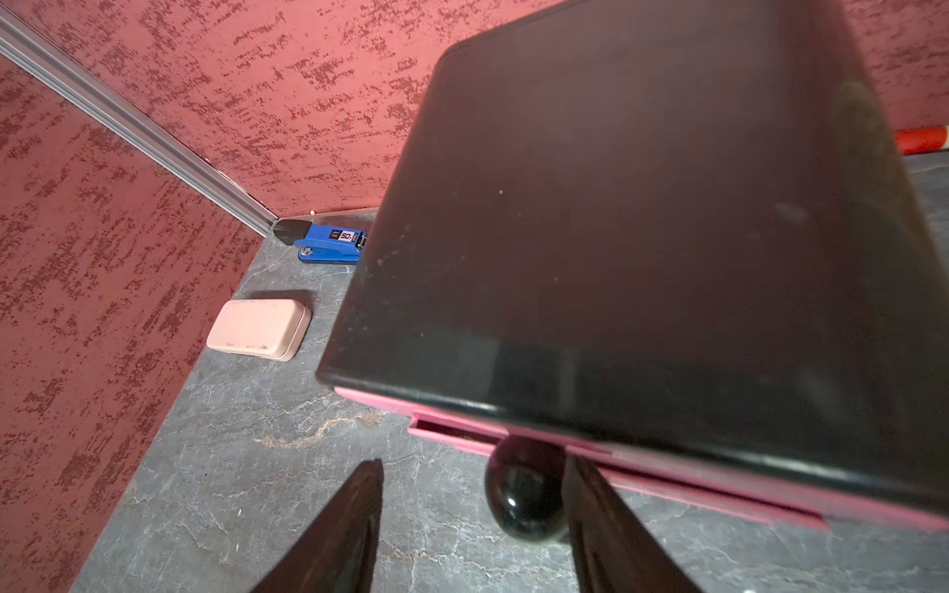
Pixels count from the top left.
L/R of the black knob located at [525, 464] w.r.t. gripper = right
